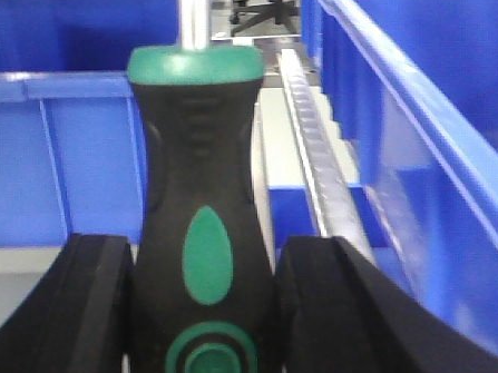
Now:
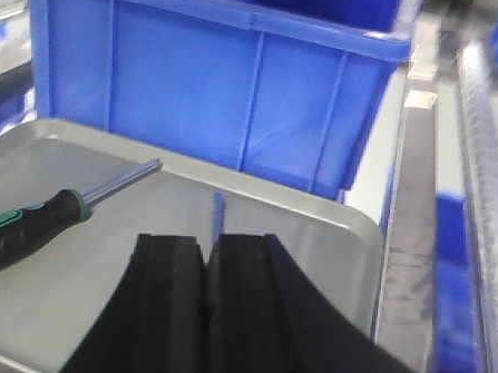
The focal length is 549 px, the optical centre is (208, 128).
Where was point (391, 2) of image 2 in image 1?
hidden
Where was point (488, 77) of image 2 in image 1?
[305, 73]
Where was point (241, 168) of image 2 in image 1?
hidden
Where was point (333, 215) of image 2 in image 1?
hidden
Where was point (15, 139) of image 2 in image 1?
out of view
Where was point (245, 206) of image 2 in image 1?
hidden
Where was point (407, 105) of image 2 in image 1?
hidden
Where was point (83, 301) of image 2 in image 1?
out of view
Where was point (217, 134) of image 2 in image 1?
[35, 215]
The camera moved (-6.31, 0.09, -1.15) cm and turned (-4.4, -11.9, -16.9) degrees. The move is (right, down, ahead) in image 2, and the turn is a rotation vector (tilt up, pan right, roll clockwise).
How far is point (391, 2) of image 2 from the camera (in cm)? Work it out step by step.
Match in image 1: hidden, so can't triangulate
Depth by eye: about 78.8 cm
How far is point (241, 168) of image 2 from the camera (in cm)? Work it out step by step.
Match in image 1: hidden, so can't triangulate
Depth by eye: about 48.3 cm
